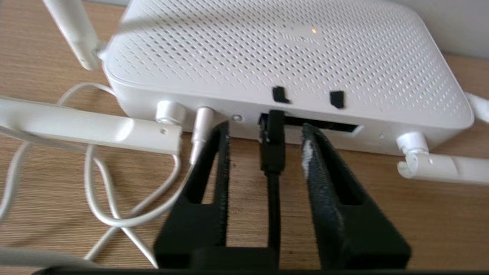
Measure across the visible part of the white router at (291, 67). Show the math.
True span: about 22.3 cm
Opposite edges: (52, 16), (470, 105)
Apparent span = sqrt((470 - 52)^2 + (105 - 16)^2) = 427 px
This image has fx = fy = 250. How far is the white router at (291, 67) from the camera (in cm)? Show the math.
Depth = focal length * true span / apparent span = 250 * 22.3 / 427 = 13.1 cm
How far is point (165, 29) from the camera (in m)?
0.133
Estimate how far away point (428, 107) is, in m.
0.132
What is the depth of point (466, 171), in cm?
12.8
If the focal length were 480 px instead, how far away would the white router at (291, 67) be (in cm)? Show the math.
Depth = focal length * true span / apparent span = 480 * 22.3 / 427 = 25.1 cm
